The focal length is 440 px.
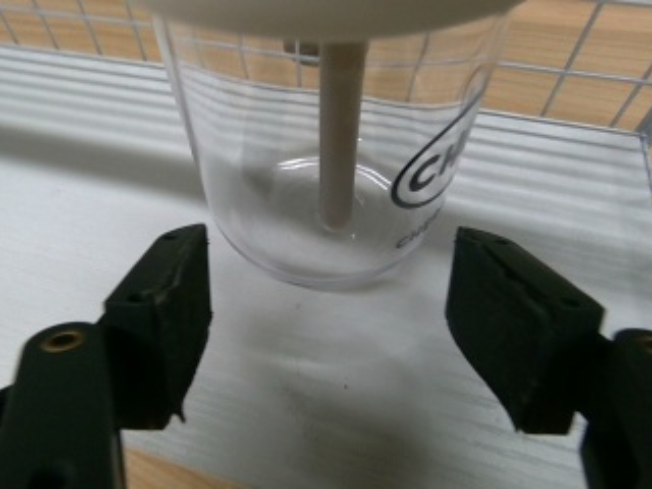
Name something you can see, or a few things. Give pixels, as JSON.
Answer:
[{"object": "clear glass cup", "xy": [335, 153]}]

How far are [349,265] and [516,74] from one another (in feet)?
0.491

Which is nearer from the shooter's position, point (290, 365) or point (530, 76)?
point (290, 365)

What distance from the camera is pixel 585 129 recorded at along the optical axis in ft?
0.590

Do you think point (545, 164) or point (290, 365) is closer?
point (290, 365)

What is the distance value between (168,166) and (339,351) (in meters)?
0.096

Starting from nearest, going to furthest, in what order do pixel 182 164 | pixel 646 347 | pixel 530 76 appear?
pixel 646 347 → pixel 182 164 → pixel 530 76

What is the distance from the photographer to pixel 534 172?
0.166 meters

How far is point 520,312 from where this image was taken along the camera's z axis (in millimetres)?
78

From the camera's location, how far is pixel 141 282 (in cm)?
7.1

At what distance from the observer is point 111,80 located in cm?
19.7

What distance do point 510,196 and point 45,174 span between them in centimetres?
17.2

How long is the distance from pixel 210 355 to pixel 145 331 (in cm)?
6.1

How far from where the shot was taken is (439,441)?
0.112 m

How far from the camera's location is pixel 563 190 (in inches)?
6.33

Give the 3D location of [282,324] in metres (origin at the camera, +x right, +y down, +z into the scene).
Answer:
(-0.013, 0.023, 0.129)

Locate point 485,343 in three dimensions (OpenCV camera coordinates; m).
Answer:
(0.031, 0.019, 0.088)

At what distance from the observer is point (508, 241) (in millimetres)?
94
